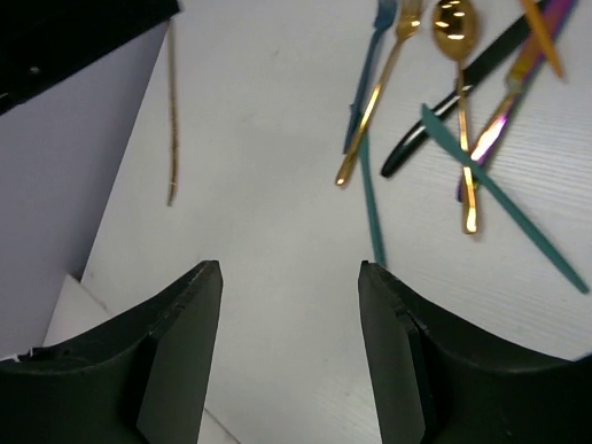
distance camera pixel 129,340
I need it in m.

Roughly 0.083 meters from the viewpoint.

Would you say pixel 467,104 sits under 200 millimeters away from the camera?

No.

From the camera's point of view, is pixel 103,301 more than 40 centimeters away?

Yes.

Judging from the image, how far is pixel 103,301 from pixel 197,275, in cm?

Looks like 62.6 centimeters.

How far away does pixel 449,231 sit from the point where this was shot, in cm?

It's 36.5 centimeters away.

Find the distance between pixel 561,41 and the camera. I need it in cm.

The camera is 33.7 centimeters from pixel 561,41.

